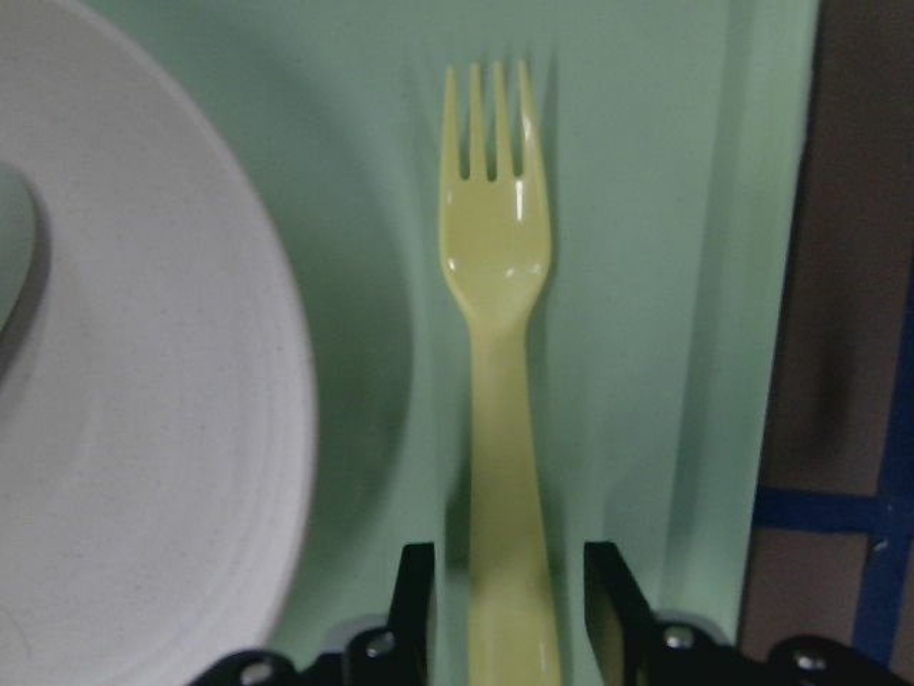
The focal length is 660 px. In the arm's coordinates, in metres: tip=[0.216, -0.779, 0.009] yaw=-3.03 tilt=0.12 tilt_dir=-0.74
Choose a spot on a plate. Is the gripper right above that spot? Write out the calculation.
Plate: at (143, 428)
Going straight down, the gripper lands at: (509, 584)
Error right in the image ≈ -0.090 m
Error up in the image ≈ 0.039 m
Image right, in the arm's axes = (cos(yaw), sin(yaw)) = (cos(-3.03), sin(-3.03)) = (-0.994, -0.111)
Image up, in the arm's axes = (-sin(yaw), cos(yaw)) = (0.111, -0.994)
Move = error right * image right + error up * image up = -0.090 * (-0.994, -0.111) + 0.039 * (0.111, -0.994) = (0.094, -0.029) m
Target = tip + move = (0.216, -0.779) + (0.094, -0.029) = (0.310, -0.808) m
Distance to move = sqrt(0.094^2 + (-0.029)^2) = 0.098 m
Lined up (within 0.02 m)? 0.098 >= 0.02, so no
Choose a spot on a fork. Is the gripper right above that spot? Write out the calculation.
Fork: at (496, 286)
Going straight down, the gripper lands at: (509, 584)
Error right in the image ≈ -0.001 m
Error up in the image ≈ 0.072 m
Image right, in the arm's axes = (cos(yaw), sin(yaw)) = (cos(-3.03), sin(-3.03)) = (-0.994, -0.111)
Image up, in the arm's axes = (-sin(yaw), cos(yaw)) = (0.111, -0.994)
Move = error right * image right + error up * image up = -0.001 * (-0.994, -0.111) + 0.072 * (0.111, -0.994) = (0.009, -0.071) m
Target = tip + move = (0.216, -0.779) + (0.009, -0.071) = (0.225, -0.850) m
Distance to move = sqrt(0.009^2 + (-0.071)^2) = 0.072 m
Lined up (within 0.02 m)? 0.072 >= 0.02, so no
